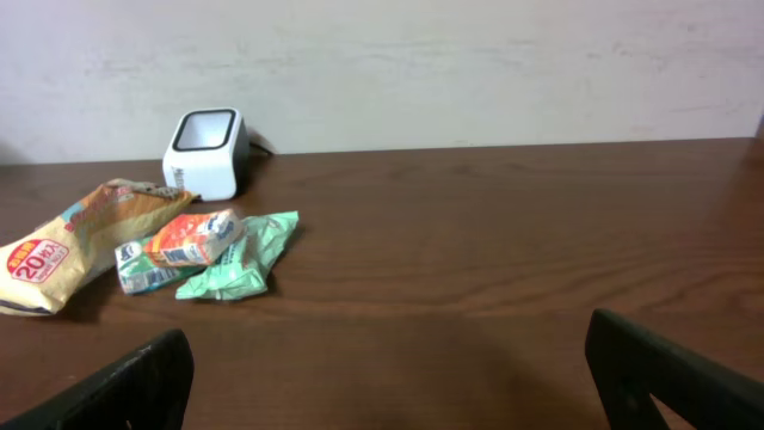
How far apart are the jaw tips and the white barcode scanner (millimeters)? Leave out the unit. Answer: 439
